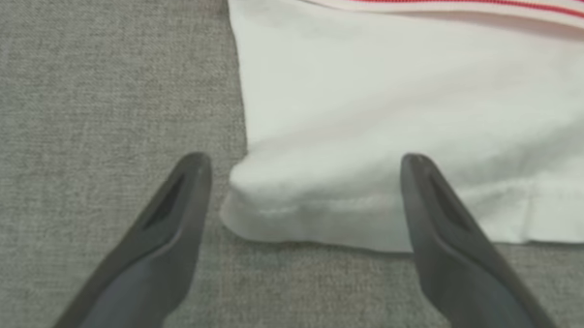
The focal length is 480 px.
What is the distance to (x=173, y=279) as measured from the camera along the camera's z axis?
0.267 ft

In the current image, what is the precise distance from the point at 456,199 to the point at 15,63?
0.139 metres

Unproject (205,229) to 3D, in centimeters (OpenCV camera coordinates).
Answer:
(-2.2, 1.7, 12.3)

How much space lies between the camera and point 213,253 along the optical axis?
4.77 inches

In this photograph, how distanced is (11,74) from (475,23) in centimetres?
15.1

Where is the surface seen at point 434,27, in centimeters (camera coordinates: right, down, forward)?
(4.7, -4.6, 15.5)

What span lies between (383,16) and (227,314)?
107 millimetres

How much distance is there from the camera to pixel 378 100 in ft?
0.458

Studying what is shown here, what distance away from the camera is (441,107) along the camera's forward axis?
0.414ft

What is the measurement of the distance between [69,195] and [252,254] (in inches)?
2.06

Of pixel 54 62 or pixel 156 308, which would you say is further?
pixel 54 62

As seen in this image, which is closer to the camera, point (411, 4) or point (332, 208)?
point (332, 208)

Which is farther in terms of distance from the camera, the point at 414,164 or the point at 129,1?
the point at 129,1

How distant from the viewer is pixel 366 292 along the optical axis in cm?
11.9

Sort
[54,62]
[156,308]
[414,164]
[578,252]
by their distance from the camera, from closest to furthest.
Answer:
1. [156,308]
2. [414,164]
3. [578,252]
4. [54,62]

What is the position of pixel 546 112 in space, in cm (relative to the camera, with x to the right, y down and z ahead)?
(6.9, -1.4, 12.6)

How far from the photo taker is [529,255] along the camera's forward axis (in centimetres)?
12.7

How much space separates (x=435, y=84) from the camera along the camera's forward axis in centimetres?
14.3

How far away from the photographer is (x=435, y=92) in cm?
13.8

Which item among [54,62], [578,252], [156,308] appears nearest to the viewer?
[156,308]

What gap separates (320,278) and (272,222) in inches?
0.75

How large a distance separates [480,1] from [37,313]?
15.8cm

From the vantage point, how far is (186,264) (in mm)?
85
